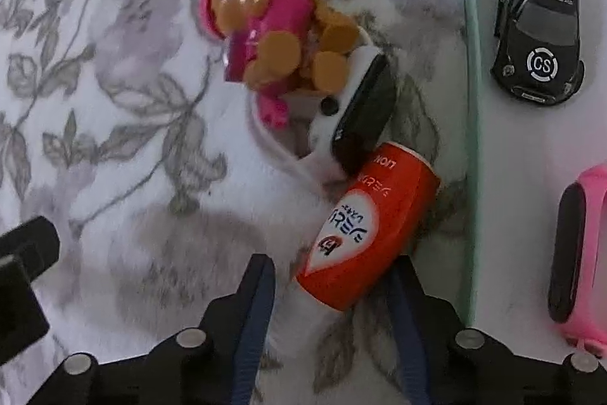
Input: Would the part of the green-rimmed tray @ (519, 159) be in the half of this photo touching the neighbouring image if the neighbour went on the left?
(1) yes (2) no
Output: (2)
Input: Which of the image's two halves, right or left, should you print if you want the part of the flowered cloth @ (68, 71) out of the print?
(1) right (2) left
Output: (1)
